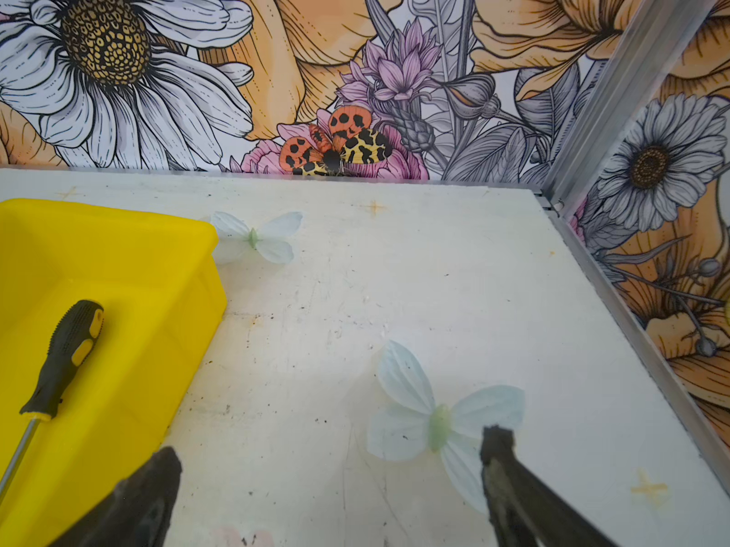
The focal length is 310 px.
At what distance from the camera does the bright yellow rectangular plastic bin located at 194,303 appear, in cm? Just the number.
19.6
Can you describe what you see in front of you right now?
I see a white surface with pale butterfly shapes on it, a yellow bin holding a screwdriver on the left, and flower-patterned panels at the back and right, with my dark gripper fingers at the bottom.
Give the 3D distance separating the slim black-and-yellow-handled screwdriver located at 65,360 and the bright yellow rectangular plastic bin located at 194,303. Give it in cm. Just the number.
9.8
Okay, how far behind the slim black-and-yellow-handled screwdriver located at 65,360 does the surface at 639,360 sit, in cm? Just the number.
7.7
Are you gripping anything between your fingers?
No, nothing is gripped.
How much further from the lens than the surface at 357,525 is the surface at 286,93, in cm? Just the number.
20.8
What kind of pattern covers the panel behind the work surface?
It has a pattern of large illustrated flowers and leaves.
